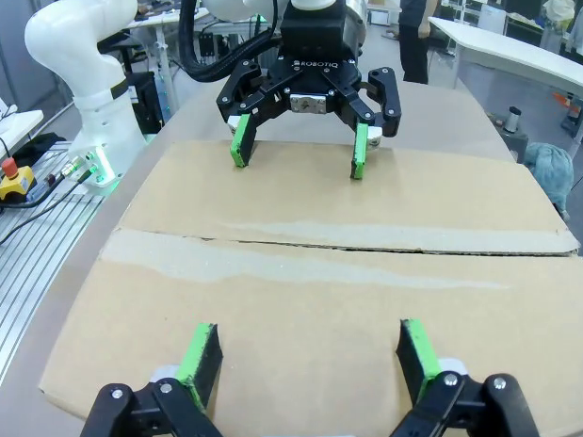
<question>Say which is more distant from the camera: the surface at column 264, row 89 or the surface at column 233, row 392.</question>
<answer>Of the pair the surface at column 264, row 89 and the surface at column 233, row 392, the one farther out is the surface at column 264, row 89.</answer>
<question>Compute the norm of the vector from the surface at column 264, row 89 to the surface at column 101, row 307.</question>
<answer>The straight-line distance between the surface at column 264, row 89 and the surface at column 101, row 307 is 207 mm.</answer>
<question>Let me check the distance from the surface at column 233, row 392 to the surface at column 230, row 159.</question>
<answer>Taking depth into account, the surface at column 233, row 392 and the surface at column 230, row 159 are 196 mm apart.</answer>
